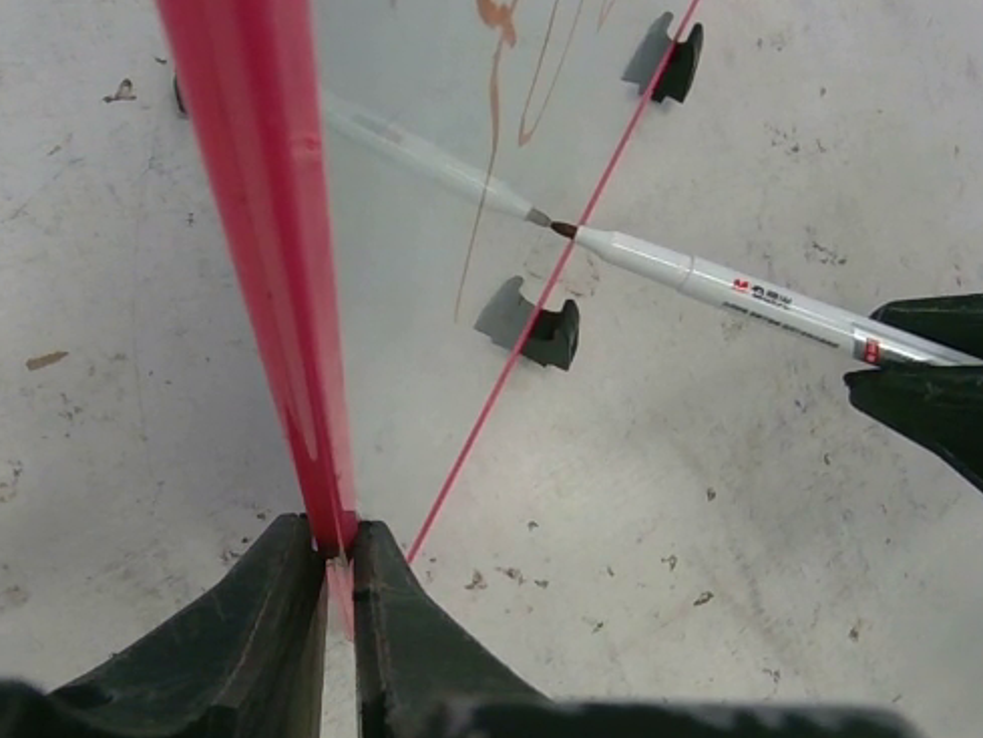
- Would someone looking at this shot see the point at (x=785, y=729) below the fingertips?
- Yes.
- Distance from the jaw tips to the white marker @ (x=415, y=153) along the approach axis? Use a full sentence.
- Measured along the approach axis, the fingertips are short of the white marker @ (x=415, y=153) by 21.0 cm.
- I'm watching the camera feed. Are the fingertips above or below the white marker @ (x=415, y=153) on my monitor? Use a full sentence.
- The fingertips appear below the white marker @ (x=415, y=153) in the picture.
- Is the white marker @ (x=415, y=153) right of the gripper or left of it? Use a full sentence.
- Measured against the claw, the white marker @ (x=415, y=153) lies right.
